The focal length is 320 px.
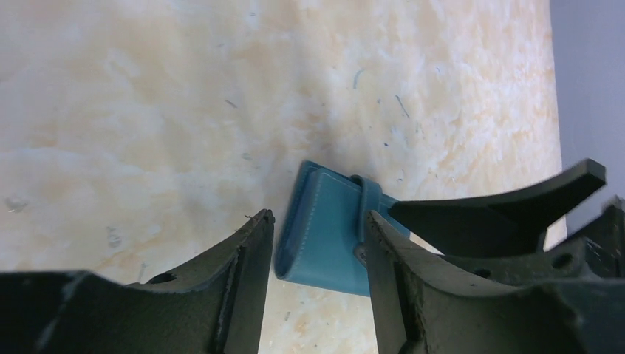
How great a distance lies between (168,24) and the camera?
163 mm

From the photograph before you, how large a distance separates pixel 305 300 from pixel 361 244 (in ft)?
0.179

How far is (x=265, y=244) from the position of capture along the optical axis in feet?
0.396

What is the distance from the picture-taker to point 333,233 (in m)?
0.208

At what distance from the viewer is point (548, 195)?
17.0 cm

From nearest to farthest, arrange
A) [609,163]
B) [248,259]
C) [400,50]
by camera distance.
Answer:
[248,259] → [400,50] → [609,163]

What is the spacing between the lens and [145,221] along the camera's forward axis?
0.160 meters

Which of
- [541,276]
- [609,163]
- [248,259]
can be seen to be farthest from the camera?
[609,163]

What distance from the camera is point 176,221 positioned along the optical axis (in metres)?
0.169

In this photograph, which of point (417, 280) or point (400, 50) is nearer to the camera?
point (417, 280)

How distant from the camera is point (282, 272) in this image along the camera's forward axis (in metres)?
0.196

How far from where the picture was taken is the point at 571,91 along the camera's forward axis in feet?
1.638

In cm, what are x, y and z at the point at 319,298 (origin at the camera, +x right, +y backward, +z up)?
(0.5, -22.6, -8.6)

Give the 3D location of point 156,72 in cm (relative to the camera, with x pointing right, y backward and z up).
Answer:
(-7.9, -16.0, 5.2)

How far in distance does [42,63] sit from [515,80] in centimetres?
46.3

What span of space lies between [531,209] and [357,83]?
14.1 cm

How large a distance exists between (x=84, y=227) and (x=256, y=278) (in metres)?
0.096

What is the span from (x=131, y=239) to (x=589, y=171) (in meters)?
0.232

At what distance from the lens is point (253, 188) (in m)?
0.193

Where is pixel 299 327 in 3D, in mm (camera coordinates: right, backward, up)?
(-9, -217, -103)

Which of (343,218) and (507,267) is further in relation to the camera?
(343,218)

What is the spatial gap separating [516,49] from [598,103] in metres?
0.232

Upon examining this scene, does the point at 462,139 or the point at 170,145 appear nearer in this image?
the point at 170,145
